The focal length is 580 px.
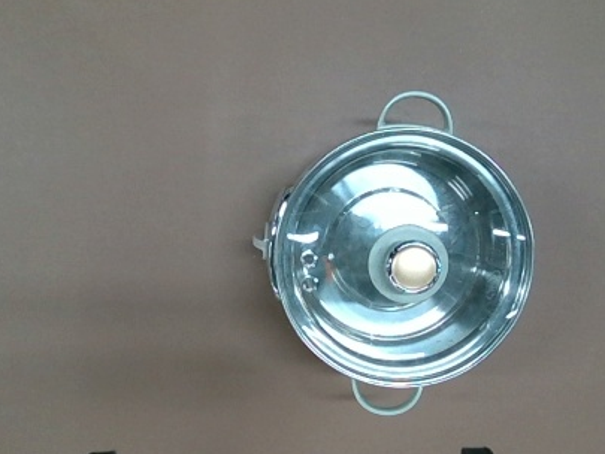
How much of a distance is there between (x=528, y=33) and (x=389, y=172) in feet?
0.749

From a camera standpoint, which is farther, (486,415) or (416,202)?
(486,415)

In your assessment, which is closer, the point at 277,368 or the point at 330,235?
the point at 330,235

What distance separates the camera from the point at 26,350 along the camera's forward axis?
2.203ft

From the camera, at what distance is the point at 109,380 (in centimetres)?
67.1

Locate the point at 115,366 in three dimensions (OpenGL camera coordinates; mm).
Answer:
(-215, -162, -671)

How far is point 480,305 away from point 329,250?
0.542ft

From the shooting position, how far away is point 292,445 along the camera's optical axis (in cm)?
67.1

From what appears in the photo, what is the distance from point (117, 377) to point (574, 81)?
623 millimetres

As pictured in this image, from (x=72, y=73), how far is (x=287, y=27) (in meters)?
0.244

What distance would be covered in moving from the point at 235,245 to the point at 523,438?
40.9 centimetres

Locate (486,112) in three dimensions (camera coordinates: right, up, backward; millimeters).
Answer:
(208, 129, -648)

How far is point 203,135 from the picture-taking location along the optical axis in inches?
25.84

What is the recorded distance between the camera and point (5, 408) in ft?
2.214

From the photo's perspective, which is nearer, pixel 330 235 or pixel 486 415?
pixel 330 235

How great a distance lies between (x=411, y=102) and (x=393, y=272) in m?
0.250

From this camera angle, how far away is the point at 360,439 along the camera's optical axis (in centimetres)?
66.9

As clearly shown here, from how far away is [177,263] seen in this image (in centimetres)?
66.4

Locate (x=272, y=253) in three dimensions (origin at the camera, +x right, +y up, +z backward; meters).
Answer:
(-0.028, -0.025, -0.553)

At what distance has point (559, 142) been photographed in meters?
0.648

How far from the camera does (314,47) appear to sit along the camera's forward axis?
649mm
